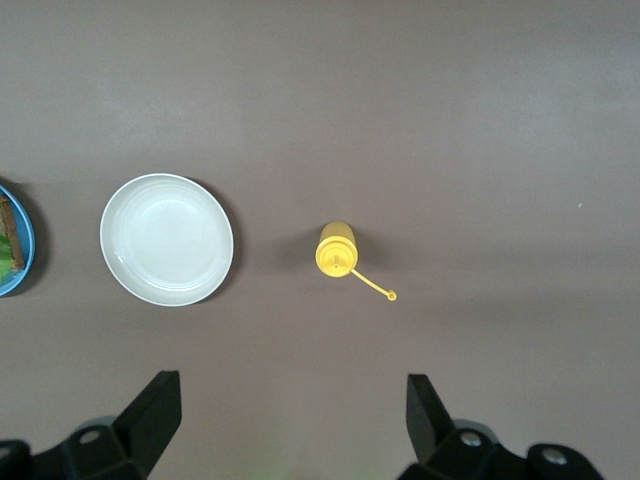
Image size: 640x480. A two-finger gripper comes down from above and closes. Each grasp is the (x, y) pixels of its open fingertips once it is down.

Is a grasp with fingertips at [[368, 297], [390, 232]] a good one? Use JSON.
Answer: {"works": false, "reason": "off_balance"}

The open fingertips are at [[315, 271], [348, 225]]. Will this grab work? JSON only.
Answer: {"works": true}

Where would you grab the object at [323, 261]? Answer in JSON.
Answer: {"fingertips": [[302, 252], [370, 257]]}

